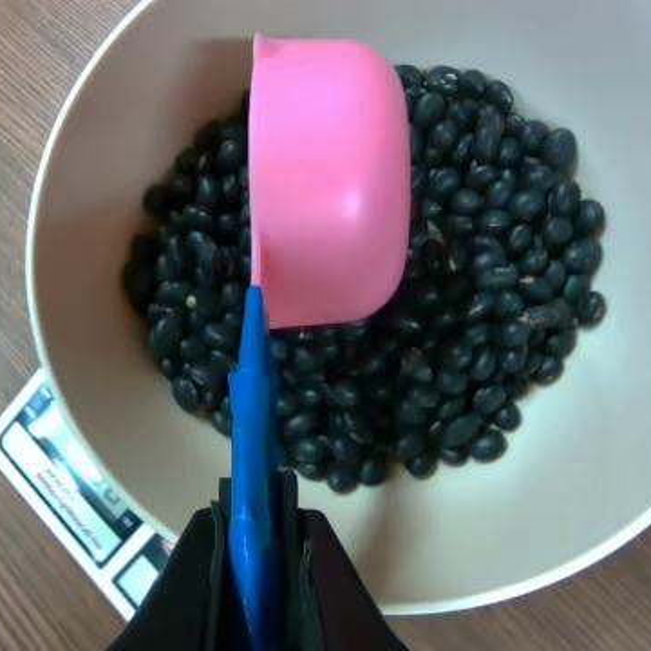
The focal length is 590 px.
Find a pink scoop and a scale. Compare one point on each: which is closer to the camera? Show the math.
Pink scoop: pixel (328, 102), depth ≈ 13.2 cm
Scale: pixel (114, 545), depth ≈ 22.1 cm
Depths: 13.2 < 22.1
Answer: pink scoop
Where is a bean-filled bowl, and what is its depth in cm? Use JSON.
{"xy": [512, 415], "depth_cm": 17.2}
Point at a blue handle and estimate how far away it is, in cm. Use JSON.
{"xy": [252, 380], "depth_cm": 9.4}
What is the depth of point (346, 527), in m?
0.162
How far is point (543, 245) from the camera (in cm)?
17.0
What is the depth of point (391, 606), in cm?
12.3
